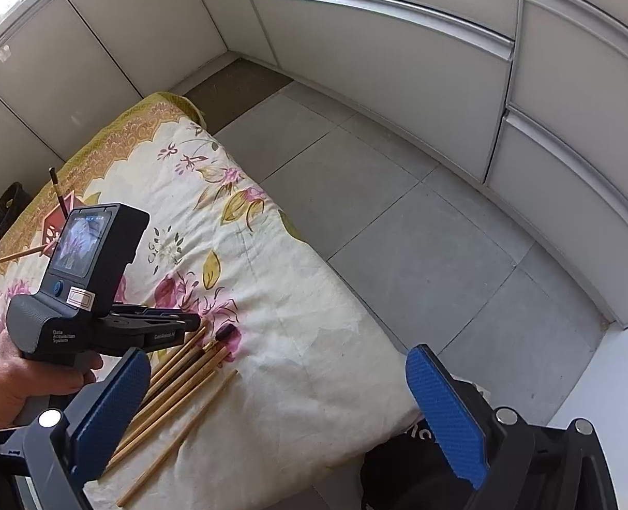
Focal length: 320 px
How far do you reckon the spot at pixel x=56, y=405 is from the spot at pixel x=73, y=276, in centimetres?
About 9.3 centimetres.
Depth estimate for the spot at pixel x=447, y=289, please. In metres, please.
Around 0.602 metres.
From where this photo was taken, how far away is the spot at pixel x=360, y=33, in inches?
The spot at pixel x=360, y=33 sits about 20.9 inches away.
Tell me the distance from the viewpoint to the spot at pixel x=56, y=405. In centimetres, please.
Depth: 14.5 centimetres.
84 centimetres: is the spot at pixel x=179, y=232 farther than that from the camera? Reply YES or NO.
NO
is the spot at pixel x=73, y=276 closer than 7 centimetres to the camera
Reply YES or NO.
NO
